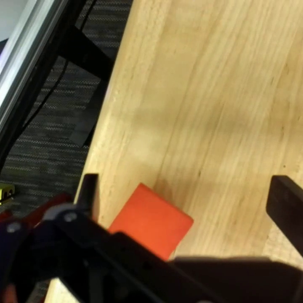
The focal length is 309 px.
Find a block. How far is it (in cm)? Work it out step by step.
Pixel: (151, 220)
Opposite edges: (123, 206), (178, 244)
Size in pixels = √((178 - 123)² + (244 - 206)²) = 67 px
Real size ≈ 3.7 cm
Distance from the camera = focal length × real size / size in pixels = 309 × 3.7 / 67 = 17.1 cm
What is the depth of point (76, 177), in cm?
132.0
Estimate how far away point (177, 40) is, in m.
0.204
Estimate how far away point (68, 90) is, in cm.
130.0
